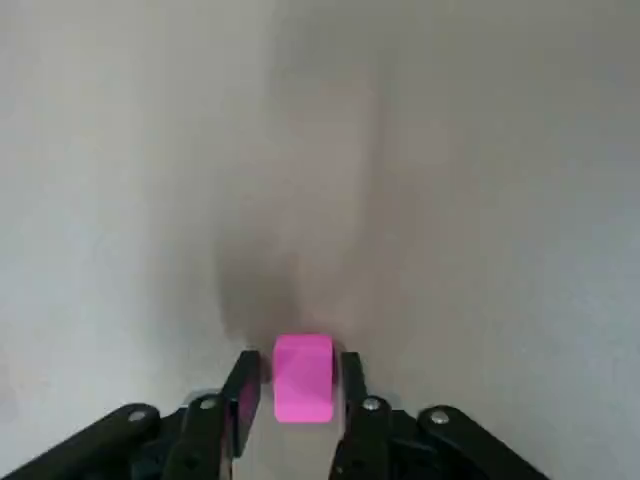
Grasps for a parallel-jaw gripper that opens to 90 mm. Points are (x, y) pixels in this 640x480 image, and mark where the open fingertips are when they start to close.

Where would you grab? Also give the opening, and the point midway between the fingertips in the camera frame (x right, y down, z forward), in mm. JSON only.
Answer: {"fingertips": [[248, 372], [360, 372]], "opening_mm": 46, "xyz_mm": [-7, 52, 159]}

